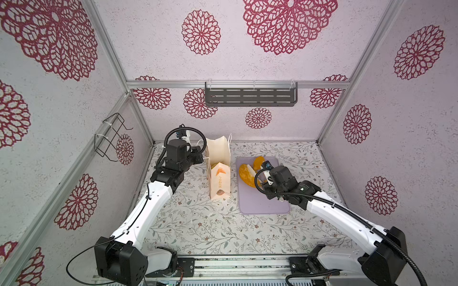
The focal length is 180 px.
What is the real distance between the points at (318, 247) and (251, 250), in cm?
27.9
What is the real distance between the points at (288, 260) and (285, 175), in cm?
44.2
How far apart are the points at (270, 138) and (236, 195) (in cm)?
53.0
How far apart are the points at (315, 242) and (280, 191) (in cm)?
39.6
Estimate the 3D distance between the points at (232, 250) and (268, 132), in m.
0.790
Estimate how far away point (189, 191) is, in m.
0.998
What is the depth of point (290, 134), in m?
1.261
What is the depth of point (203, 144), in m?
0.612
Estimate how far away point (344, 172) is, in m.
1.035
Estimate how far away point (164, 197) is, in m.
0.514
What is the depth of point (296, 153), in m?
1.182
